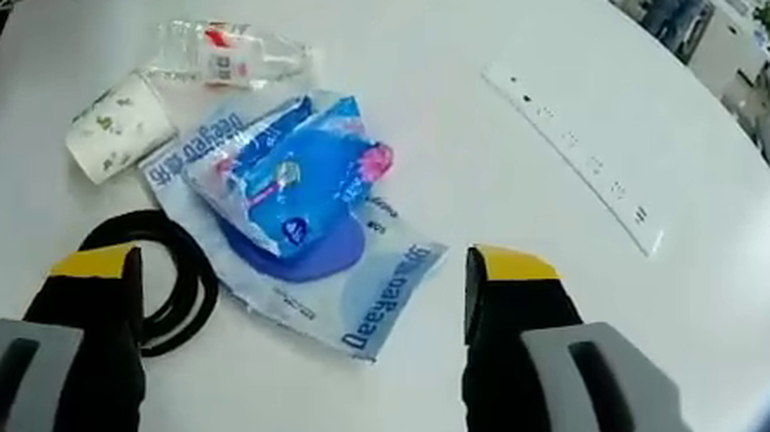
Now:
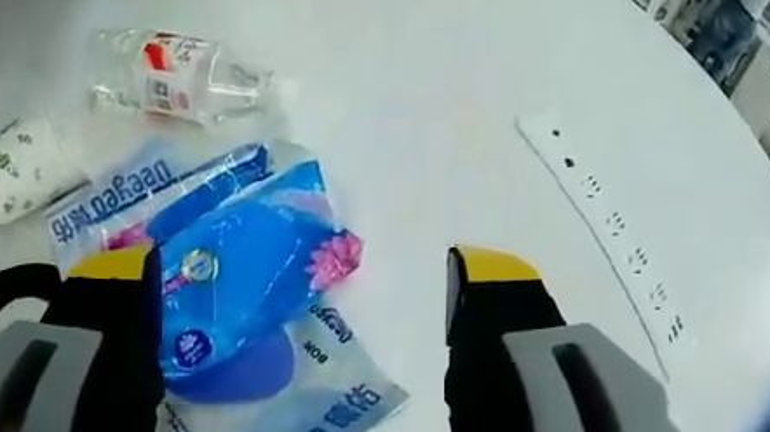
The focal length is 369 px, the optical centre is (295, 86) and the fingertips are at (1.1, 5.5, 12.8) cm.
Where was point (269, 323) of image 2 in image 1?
[340, 210]
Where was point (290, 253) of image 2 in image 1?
[345, 160]
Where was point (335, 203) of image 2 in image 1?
[368, 125]
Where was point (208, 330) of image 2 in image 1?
[303, 216]
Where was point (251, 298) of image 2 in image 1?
[327, 191]
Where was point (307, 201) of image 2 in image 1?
[349, 124]
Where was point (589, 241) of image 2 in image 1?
[550, 151]
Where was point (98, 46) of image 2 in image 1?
[157, 35]
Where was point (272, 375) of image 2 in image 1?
[351, 247]
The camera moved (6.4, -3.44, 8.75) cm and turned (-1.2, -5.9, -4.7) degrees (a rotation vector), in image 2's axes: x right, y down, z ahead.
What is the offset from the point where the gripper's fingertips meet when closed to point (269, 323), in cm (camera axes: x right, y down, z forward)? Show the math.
Match in image 1: (340, 210)
Lens distortion: too large to triangulate
Depth ≈ 15.4 cm
Right of the camera ≈ -1.3 cm
Down from the camera ≈ 11.7 cm
From the fingertips = (right, down, depth) - fingertips = (-1.3, 11.7, 15.4) - (1.1, 5.5, 12.8) = (-2.4, 6.2, 2.6) cm
Between the fingers? no
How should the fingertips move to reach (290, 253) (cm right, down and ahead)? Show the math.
Match in image 1: (345, 160)
Lens distortion: too large to triangulate
Depth ≈ 18.0 cm
Right of the camera ≈ -0.3 cm
Down from the camera ≈ 8.8 cm
From the fingertips = (right, down, depth) - fingertips = (-0.3, 8.8, 18.0) - (1.1, 5.5, 12.8) = (-1.4, 3.3, 5.2) cm
Between the fingers? no
